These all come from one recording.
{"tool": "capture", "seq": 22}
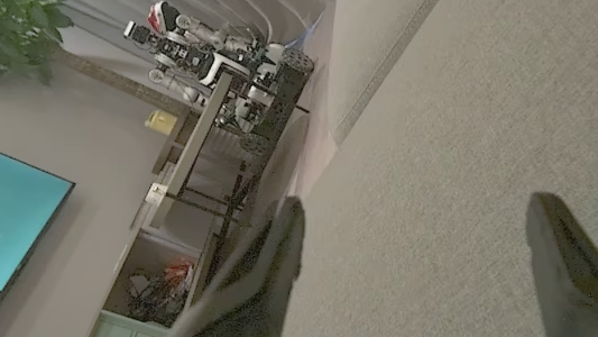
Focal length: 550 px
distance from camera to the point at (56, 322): 269cm
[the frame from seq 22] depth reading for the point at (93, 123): 353cm
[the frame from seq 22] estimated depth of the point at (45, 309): 271cm
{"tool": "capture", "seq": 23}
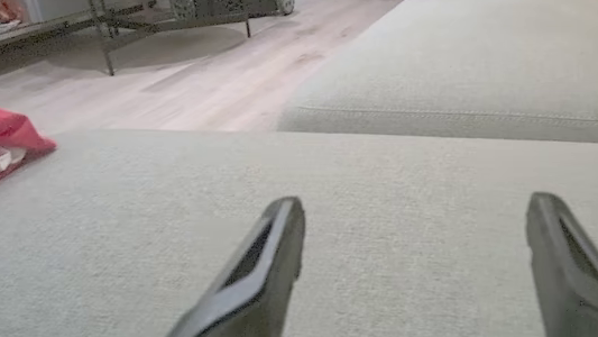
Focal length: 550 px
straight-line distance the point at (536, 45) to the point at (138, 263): 69cm
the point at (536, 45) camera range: 83cm
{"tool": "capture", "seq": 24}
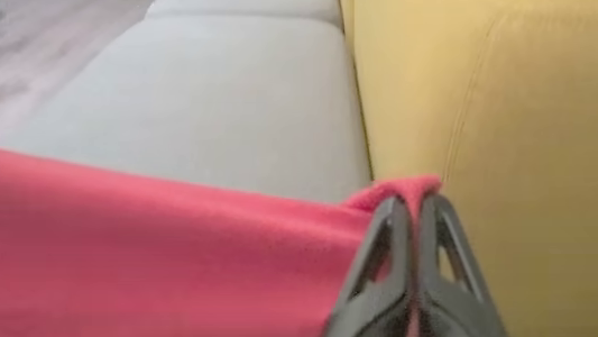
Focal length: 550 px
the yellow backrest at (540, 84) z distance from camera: 42cm
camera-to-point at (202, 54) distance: 120cm
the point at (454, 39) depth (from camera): 46cm
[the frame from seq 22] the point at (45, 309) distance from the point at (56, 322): 8cm
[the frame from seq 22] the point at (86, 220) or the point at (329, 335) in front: the point at (329, 335)
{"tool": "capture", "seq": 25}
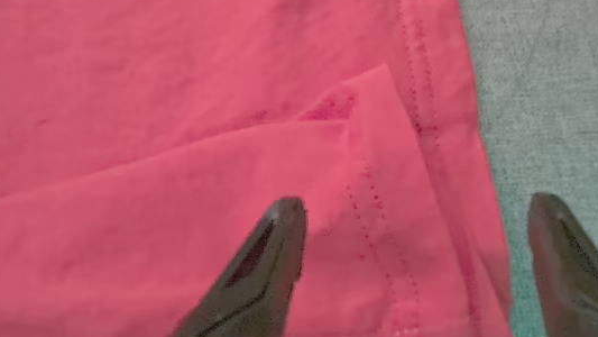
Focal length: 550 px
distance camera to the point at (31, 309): 12cm
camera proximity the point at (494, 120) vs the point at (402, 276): the point at (402, 276)
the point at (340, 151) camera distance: 12cm
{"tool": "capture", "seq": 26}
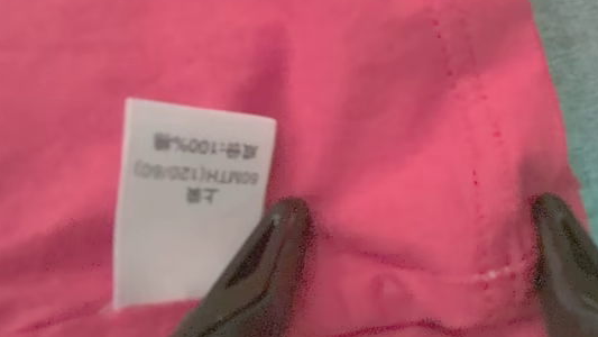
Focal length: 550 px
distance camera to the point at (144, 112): 9cm
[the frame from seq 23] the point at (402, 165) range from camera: 47cm
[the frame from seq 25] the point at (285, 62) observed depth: 15cm
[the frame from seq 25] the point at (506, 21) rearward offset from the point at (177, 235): 3cm
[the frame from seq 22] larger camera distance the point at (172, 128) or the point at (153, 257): the point at (172, 128)
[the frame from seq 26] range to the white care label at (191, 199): 10cm
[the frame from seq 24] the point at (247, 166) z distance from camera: 80cm
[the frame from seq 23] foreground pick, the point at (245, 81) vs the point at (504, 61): the point at (504, 61)
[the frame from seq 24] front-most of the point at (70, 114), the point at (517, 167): the point at (517, 167)
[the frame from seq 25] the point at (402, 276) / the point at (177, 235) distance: 5cm
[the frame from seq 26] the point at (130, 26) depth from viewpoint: 11cm
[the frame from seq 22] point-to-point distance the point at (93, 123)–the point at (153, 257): 110cm
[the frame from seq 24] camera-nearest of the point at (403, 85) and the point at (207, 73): the point at (403, 85)
